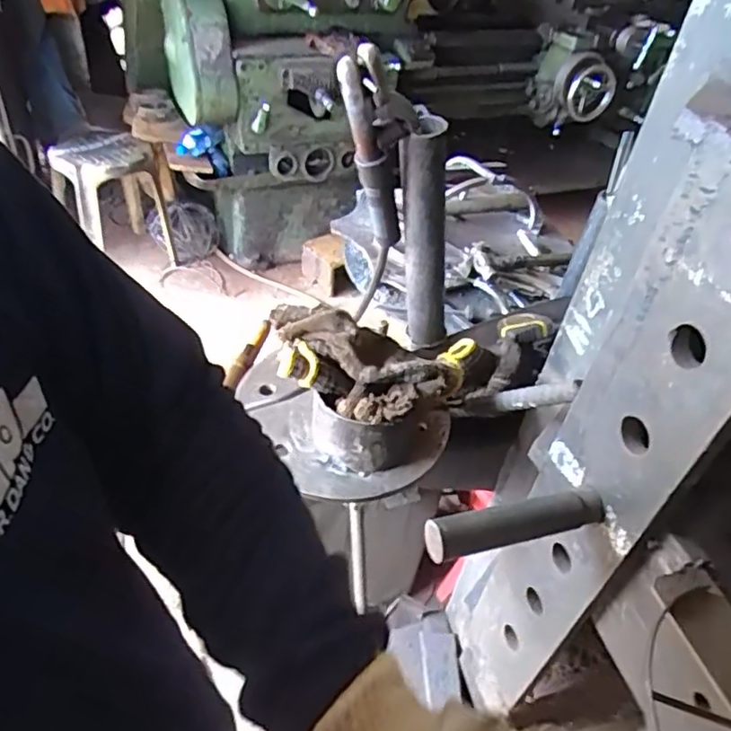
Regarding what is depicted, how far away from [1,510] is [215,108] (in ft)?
6.451

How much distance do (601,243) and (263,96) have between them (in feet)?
5.171

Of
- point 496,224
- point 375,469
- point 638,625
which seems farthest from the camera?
point 496,224

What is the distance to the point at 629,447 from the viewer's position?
1.638 feet

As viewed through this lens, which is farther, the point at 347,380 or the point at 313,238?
the point at 313,238

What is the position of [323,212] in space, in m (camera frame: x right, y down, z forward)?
(-0.162, -0.593, 2.396)

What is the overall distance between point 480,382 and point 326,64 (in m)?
1.551

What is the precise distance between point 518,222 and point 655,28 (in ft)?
5.003

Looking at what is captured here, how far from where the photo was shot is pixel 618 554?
528 mm

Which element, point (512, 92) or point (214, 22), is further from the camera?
point (512, 92)

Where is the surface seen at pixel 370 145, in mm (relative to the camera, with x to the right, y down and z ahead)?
(5, -220, 616)

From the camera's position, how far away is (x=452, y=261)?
1001mm

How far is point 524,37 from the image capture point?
2.178 m

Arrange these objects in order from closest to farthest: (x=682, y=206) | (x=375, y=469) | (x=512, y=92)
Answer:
(x=682, y=206) → (x=375, y=469) → (x=512, y=92)

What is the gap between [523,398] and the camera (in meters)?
0.618

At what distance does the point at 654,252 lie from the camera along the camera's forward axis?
44.5 centimetres

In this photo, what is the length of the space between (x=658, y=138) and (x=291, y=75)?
167.8cm

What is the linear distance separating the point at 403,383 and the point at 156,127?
1.932m

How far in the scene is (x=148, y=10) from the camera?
81.74 inches

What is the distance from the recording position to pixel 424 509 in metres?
1.114

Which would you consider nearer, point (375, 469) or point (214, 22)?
point (375, 469)

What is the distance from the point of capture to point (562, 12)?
2.275 metres

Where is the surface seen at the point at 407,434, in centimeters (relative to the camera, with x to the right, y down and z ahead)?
(4.3, 7.1, 64.3)
